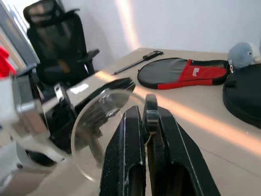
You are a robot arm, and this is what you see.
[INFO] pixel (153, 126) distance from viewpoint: 6.8cm
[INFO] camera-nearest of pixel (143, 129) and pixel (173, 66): pixel (143, 129)
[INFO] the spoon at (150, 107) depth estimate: 7.1cm
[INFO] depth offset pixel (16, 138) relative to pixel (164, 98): -31.3cm
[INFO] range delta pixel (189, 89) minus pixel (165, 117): 37.3cm
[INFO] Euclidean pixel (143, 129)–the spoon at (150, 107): 1.0cm
